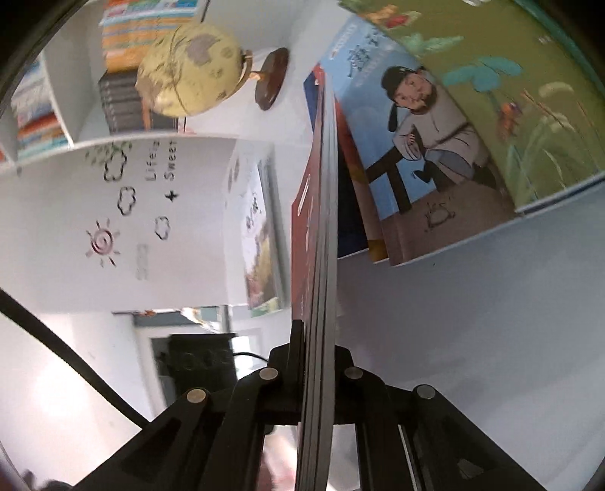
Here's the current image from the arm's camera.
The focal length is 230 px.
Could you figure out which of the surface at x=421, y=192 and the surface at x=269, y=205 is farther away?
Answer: the surface at x=269, y=205
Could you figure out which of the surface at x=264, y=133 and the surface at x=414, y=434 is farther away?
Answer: the surface at x=264, y=133
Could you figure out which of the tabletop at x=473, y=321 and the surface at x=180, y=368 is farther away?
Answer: the surface at x=180, y=368
